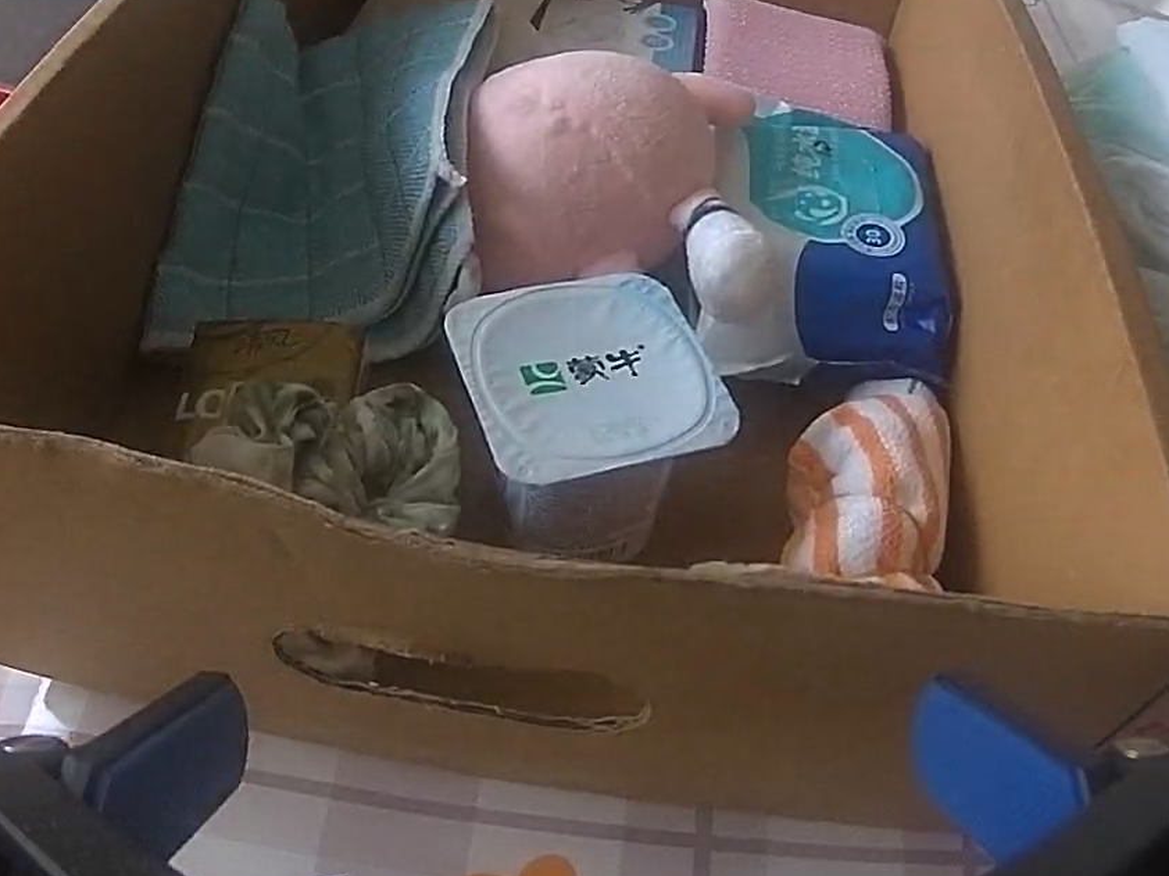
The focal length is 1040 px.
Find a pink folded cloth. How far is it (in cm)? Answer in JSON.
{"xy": [796, 57], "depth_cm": 42.0}
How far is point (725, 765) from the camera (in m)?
0.226
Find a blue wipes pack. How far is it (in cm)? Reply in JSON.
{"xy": [851, 245], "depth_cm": 32.6}
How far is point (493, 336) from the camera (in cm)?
26.1
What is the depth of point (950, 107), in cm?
35.9
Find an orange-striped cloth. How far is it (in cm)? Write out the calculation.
Position in the image: (872, 487)
Edge pixels: (788, 473), (949, 488)
Size in the image = sqrt((949 - 788)**2 + (488 - 473)**2) = 162 px
Physical size ~ 4.7 cm
Depth = focal length * physical size / size in the image = 1040 * 4.7 / 162 = 30.2 cm
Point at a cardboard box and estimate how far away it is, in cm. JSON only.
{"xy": [1073, 272], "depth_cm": 24.2}
